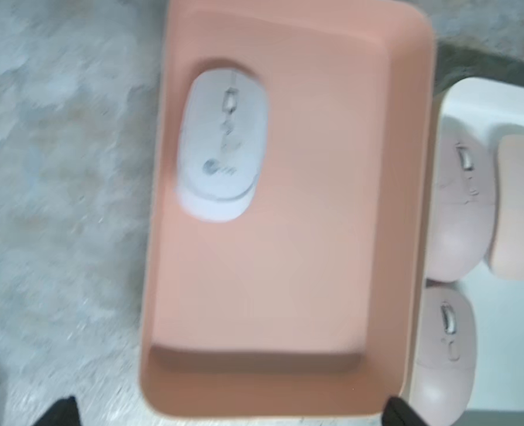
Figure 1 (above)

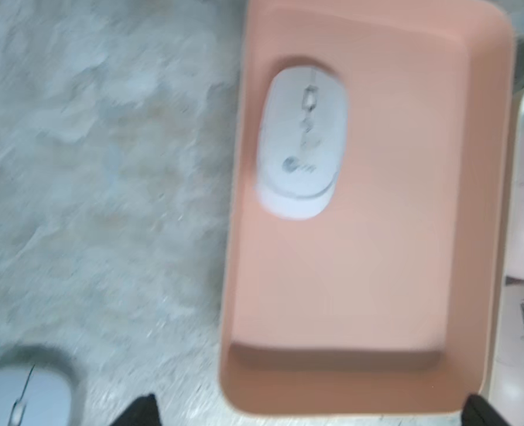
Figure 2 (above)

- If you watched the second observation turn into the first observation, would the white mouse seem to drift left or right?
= left
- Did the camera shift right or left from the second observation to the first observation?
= right
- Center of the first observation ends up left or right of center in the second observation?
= right
